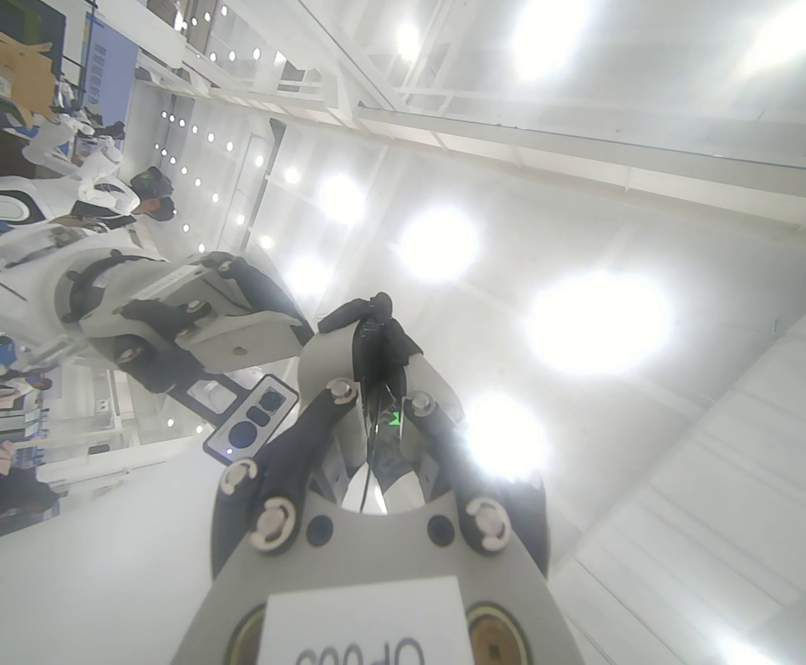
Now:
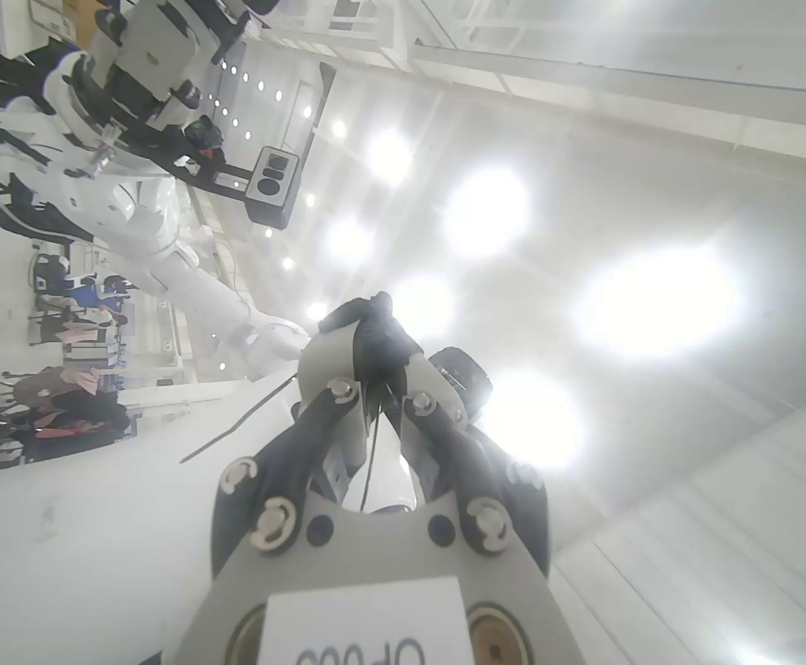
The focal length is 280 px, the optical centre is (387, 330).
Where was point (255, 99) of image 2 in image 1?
[205, 149]
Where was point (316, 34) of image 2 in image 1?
[265, 94]
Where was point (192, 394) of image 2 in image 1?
[134, 459]
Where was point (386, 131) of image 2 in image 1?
[337, 178]
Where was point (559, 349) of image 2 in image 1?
[516, 368]
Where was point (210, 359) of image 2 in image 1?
[155, 416]
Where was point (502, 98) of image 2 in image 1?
[438, 151]
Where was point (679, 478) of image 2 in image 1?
[637, 478]
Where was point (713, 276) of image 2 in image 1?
[629, 292]
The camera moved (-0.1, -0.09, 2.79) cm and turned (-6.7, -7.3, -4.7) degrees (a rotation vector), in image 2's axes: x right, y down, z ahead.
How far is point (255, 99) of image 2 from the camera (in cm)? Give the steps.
Match in image 1: (205, 149)
Lens distortion: small
Without the rotation = (205, 149) rotated by (6.7, 7.3, 4.7) degrees = (255, 100)
Shift in y = 100 - 99 = 1 px, too small to triangulate
Estimated depth ≈ 596.7 cm
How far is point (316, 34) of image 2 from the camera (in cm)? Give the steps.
Match in image 1: (265, 94)
Lens distortion: small
Without the rotation = (265, 94) rotated by (6.7, 7.3, 4.7) degrees = (316, 36)
Shift in y = 36 - 34 = 2 px, too small to triangulate
Estimated depth ≈ 498.4 cm
